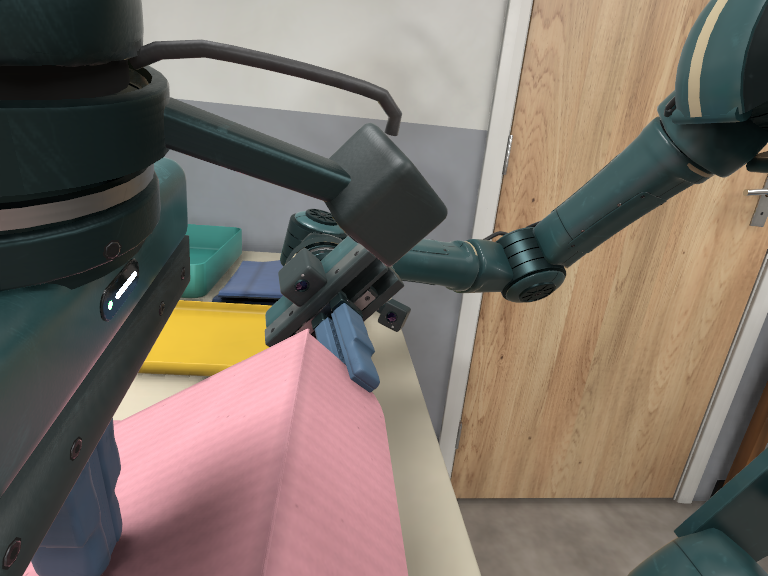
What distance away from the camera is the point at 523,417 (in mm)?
1294

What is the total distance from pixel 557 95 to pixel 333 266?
0.903 metres

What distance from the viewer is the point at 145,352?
4.89 inches

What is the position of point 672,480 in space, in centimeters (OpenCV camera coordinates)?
(95.6, 63.8, 143.6)

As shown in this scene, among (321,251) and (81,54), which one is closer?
(81,54)

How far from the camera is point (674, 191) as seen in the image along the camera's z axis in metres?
0.450

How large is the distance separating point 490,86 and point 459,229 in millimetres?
330

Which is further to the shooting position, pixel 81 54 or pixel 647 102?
pixel 647 102

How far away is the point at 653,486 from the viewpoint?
1437 mm

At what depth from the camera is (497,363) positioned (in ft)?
4.019

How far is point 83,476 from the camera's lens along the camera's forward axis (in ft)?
0.406

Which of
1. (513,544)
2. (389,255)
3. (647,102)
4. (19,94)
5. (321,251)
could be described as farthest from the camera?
(513,544)

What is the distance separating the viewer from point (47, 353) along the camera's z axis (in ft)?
0.243

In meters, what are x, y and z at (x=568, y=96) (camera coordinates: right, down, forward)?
(0.430, -0.446, 1.008)

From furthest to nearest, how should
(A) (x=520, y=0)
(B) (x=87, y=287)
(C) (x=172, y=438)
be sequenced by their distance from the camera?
(A) (x=520, y=0) > (C) (x=172, y=438) > (B) (x=87, y=287)

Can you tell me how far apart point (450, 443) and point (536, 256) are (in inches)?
34.92

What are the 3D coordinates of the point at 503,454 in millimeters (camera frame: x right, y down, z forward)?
(368, 512, 1333)

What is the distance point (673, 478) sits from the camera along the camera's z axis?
4.703ft

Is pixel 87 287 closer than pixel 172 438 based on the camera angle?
Yes

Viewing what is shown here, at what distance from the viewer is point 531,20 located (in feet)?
3.114

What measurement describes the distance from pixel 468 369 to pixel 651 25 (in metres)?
0.931

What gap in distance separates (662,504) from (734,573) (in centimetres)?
127.1

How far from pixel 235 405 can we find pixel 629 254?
1194 mm
